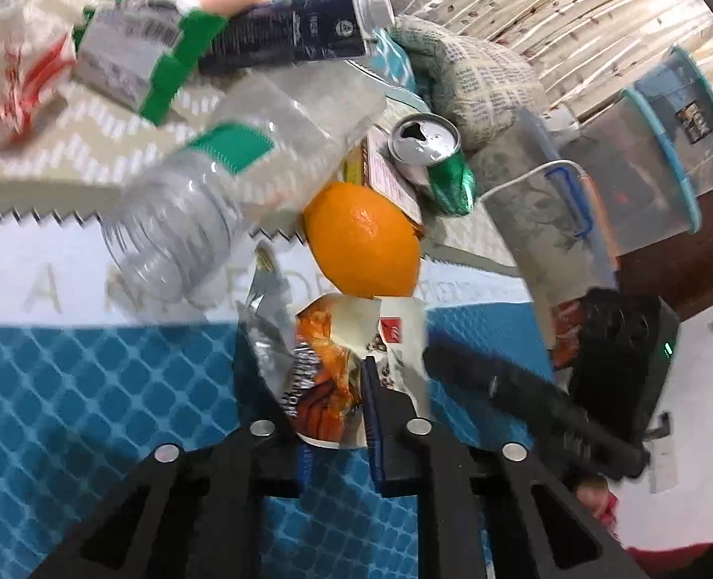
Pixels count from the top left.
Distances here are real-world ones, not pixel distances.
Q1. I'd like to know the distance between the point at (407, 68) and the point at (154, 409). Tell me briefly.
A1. Somewhere around 31.7 inches.

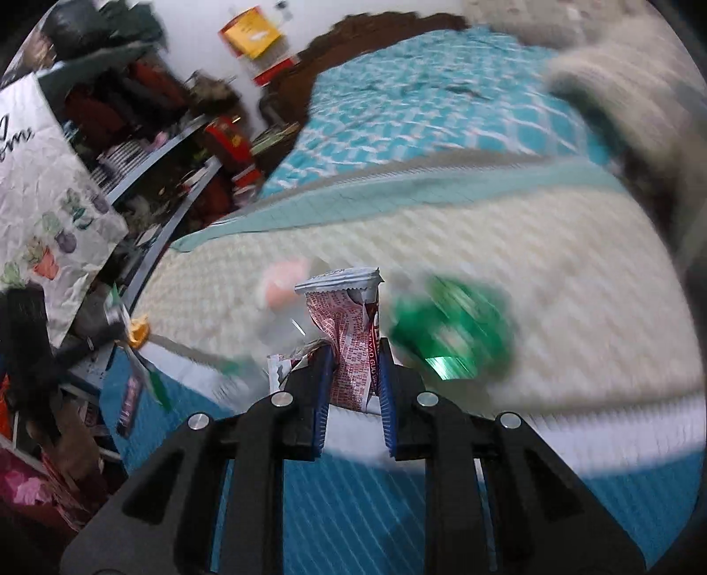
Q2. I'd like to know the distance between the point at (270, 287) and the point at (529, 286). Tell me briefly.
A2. Somewhere around 11.6 inches.

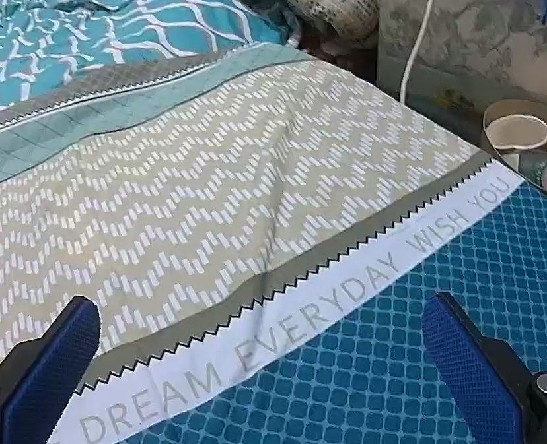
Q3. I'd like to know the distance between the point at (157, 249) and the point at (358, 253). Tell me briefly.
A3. Somewhere around 6.2 inches.

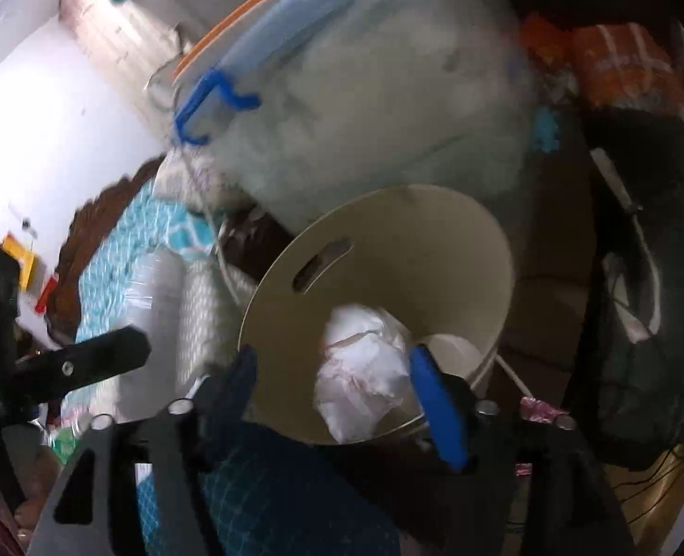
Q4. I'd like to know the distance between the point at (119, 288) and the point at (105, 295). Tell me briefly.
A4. Somewhere around 7.2 inches.

